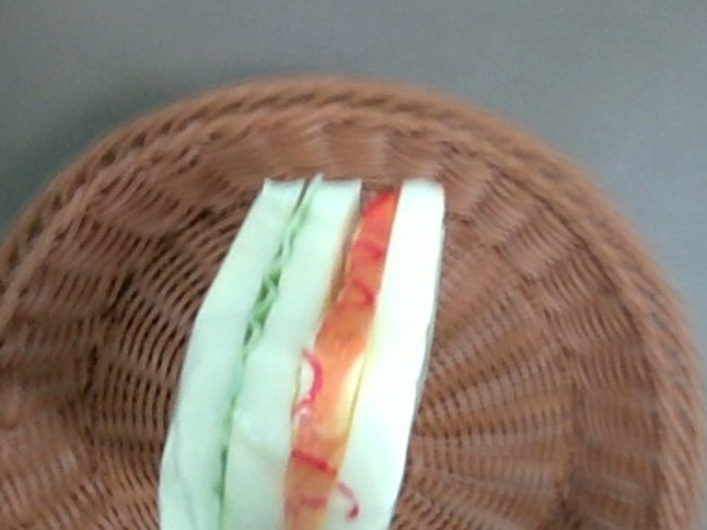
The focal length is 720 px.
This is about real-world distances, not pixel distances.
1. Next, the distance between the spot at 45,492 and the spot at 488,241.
Best guess: 220 millimetres.
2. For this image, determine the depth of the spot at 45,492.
Close to 306 millimetres.
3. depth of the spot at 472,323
The camera is 309 millimetres from the spot at 472,323.
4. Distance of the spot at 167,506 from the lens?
Estimated at 130 millimetres.
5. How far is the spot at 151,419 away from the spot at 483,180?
About 178 millimetres.
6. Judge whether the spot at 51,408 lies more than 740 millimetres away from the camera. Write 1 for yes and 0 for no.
0
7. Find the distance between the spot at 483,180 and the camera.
The depth is 279 millimetres.
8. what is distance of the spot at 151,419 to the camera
The camera is 320 millimetres from the spot at 151,419.
